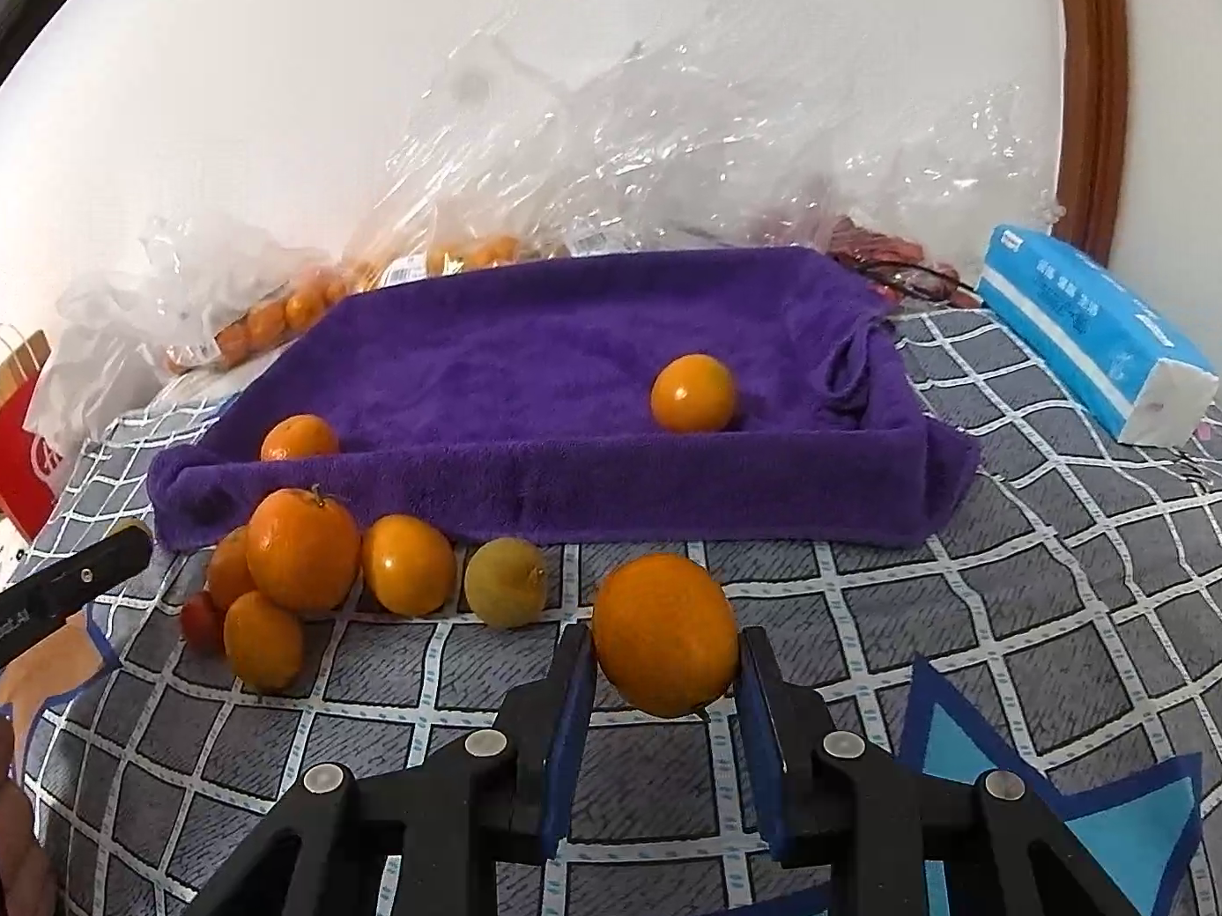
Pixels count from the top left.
Prompt: What's the grasp width for the orange seen at (662, 621)?
Response: approx. 3 centimeters

Prompt: Is the orange seen at (662, 621) farther from the camera than the purple towel, or is it the other way around?
Response: the purple towel

Prompt: Guess how far the grey checked cloth is from the lens.
Response: approx. 13 centimeters

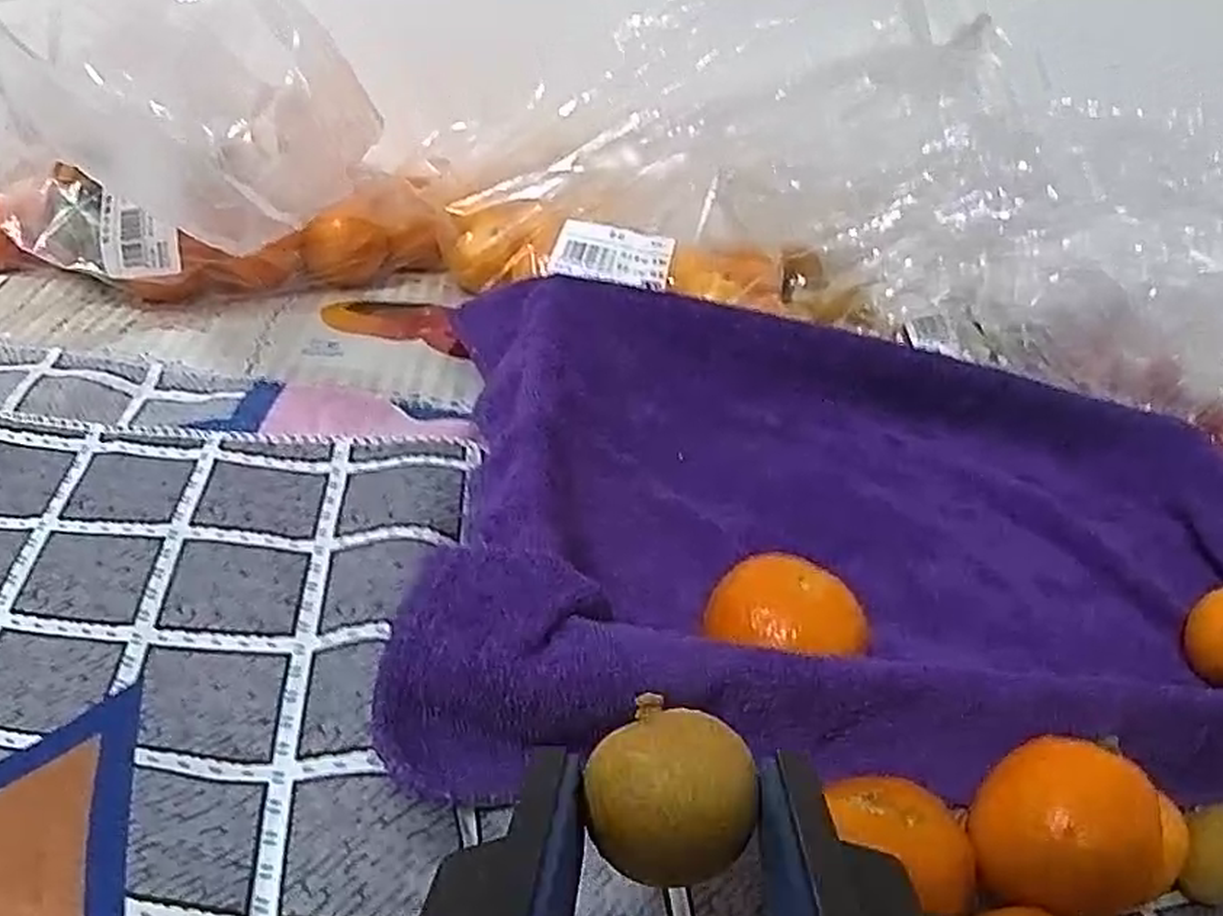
Prompt: Is the greenish-brown fruit seen at (670, 781) farther from the camera than the purple towel, or is it the other way around?
Response: the purple towel

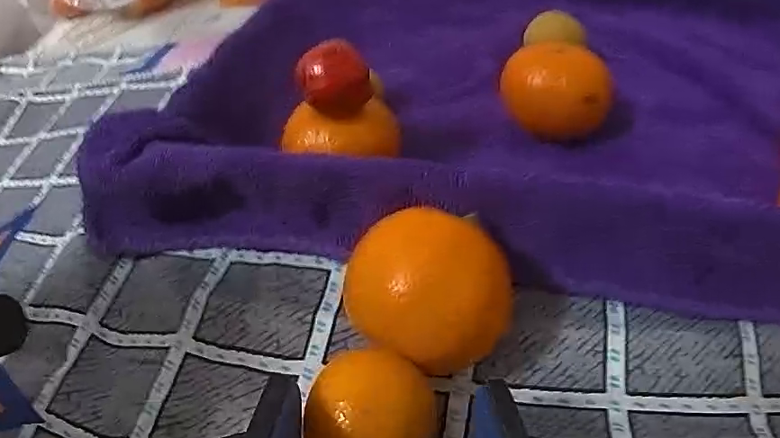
Prompt: Is the red fruit farther from the camera than the purple towel seen at (662, 210), or is it the other way around?
Response: the red fruit

